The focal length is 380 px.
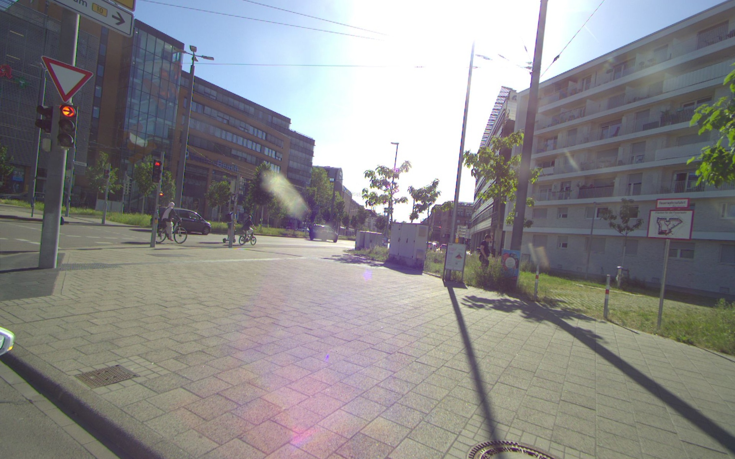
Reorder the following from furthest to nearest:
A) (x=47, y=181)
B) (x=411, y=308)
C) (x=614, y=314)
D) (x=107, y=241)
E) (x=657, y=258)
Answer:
(x=47, y=181) → (x=657, y=258) → (x=107, y=241) → (x=614, y=314) → (x=411, y=308)

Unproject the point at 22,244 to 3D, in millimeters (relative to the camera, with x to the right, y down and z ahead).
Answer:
(-10075, 138, 10963)

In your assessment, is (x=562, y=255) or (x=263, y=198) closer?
(x=263, y=198)

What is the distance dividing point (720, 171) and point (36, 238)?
1921 centimetres

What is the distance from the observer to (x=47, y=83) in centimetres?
729

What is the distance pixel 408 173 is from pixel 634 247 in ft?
78.2

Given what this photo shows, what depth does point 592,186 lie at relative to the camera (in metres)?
37.3

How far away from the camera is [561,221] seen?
4120cm

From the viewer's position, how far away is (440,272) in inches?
615

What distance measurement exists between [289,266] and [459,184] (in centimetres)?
629

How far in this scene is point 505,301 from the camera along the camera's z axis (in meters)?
9.37

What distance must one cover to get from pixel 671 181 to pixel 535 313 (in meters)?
32.6

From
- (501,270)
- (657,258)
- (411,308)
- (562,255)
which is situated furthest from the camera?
(562,255)

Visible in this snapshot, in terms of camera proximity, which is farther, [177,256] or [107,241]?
[107,241]

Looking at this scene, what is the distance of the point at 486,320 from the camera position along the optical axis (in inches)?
268

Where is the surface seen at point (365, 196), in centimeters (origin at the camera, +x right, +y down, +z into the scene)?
(-23, -270, 2434)

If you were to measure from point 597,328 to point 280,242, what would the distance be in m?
24.9

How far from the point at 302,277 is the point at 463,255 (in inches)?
227

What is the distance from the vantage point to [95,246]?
13.0 m

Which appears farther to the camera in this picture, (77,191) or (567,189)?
(77,191)

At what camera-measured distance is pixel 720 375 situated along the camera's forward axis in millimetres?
5034

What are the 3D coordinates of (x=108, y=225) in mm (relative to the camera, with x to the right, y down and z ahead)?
(-15279, -777, 22157)

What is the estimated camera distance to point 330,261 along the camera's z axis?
15650 millimetres
